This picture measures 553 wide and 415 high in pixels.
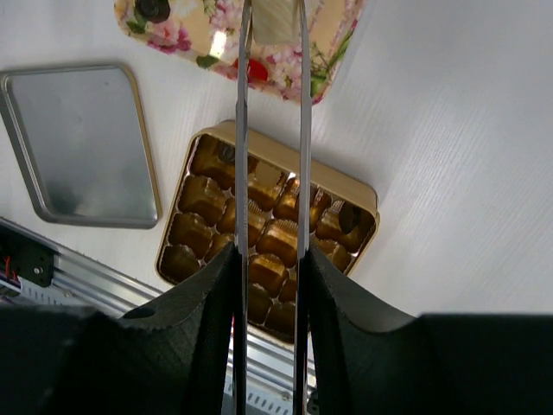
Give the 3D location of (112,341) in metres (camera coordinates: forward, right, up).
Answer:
(0.038, -0.019, -0.015)

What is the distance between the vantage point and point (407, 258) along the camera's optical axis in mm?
349

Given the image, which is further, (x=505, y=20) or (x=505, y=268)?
(x=505, y=268)

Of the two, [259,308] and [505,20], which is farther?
[259,308]

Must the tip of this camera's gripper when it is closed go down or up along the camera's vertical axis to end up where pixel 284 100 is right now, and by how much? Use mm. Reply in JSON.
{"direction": "up", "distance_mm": 113}

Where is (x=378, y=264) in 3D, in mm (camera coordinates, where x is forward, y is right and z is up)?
(359, 107, -60)

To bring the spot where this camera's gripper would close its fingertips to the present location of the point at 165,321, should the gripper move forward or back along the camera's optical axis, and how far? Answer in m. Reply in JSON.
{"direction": "back", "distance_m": 0.085}

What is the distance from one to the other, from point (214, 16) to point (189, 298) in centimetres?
29.3

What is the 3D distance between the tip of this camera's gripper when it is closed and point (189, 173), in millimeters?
185

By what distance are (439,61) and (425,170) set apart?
9.3 centimetres

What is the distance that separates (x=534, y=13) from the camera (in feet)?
0.819

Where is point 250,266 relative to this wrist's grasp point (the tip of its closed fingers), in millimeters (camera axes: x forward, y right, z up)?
(196, -25, -43)

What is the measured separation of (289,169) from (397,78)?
122 millimetres

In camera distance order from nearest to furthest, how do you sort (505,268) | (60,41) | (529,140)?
1. (529,140)
2. (505,268)
3. (60,41)

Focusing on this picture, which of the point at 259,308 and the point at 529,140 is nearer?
the point at 529,140

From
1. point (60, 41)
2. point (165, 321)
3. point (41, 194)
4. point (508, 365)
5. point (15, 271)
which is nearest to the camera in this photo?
point (508, 365)

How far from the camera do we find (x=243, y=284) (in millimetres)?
132

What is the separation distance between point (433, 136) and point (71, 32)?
0.371 metres

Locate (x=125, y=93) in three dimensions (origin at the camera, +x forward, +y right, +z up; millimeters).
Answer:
(352, -159, 119)

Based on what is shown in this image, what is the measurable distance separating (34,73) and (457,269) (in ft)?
1.632

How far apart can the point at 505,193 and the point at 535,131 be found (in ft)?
0.183

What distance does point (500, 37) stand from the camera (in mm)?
260

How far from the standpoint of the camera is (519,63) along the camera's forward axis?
0.263 meters

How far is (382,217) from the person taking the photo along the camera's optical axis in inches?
13.33

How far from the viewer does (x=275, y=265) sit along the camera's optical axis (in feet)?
1.105

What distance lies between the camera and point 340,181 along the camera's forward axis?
1.012 feet

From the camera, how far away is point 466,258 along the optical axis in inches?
13.14
